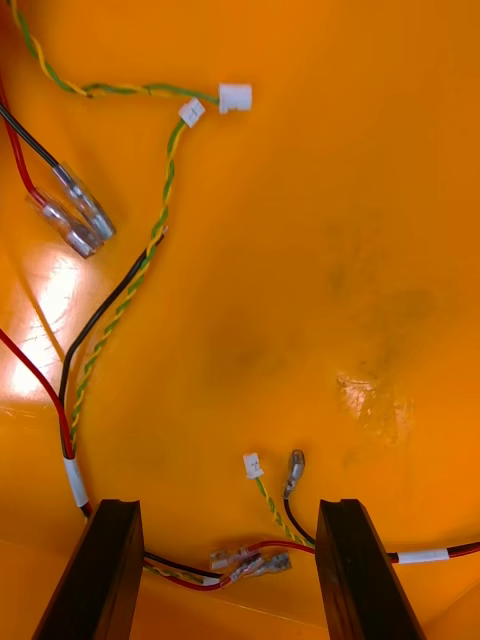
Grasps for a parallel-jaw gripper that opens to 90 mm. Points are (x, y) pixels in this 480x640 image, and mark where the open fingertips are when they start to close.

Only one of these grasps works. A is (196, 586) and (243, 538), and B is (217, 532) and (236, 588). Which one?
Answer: B

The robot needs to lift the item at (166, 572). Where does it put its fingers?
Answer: [[209, 535], [227, 588]]

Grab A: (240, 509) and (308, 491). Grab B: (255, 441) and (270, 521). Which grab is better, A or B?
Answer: A

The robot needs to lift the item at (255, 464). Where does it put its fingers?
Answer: [[245, 512], [304, 492]]

